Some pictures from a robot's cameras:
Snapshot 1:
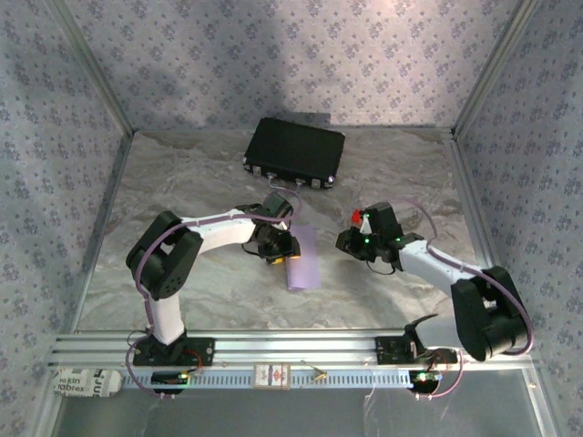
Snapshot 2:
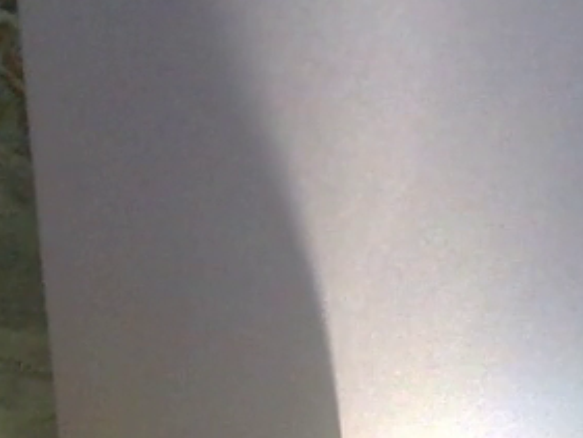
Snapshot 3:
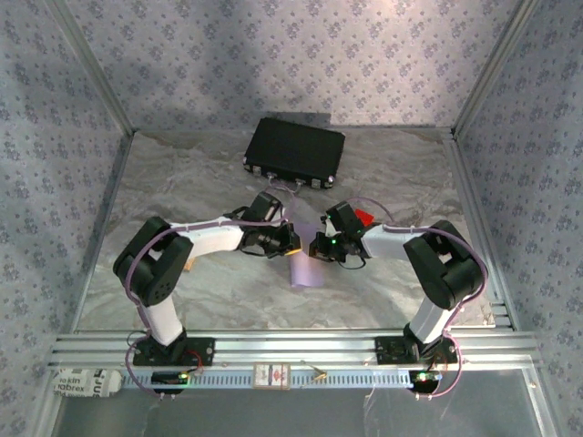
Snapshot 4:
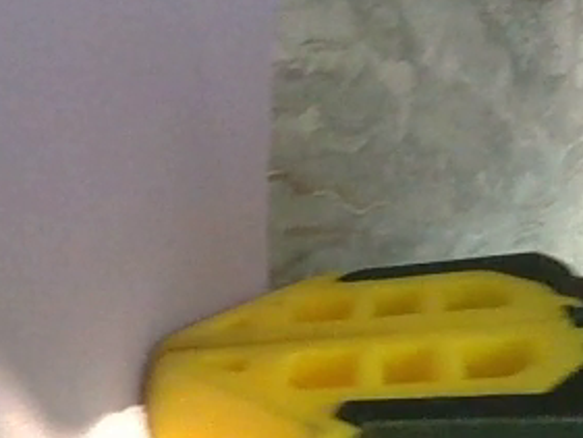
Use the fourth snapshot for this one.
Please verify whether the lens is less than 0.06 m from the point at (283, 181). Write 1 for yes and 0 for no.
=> 0
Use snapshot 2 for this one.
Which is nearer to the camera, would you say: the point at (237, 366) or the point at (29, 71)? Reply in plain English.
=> Going with the point at (29, 71).
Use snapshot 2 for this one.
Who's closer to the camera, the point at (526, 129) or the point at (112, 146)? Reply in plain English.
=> The point at (112, 146) is in front.
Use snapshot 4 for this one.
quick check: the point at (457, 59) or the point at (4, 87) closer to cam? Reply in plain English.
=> The point at (4, 87).
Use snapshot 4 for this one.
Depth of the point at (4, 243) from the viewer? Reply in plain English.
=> About 0.104 m.
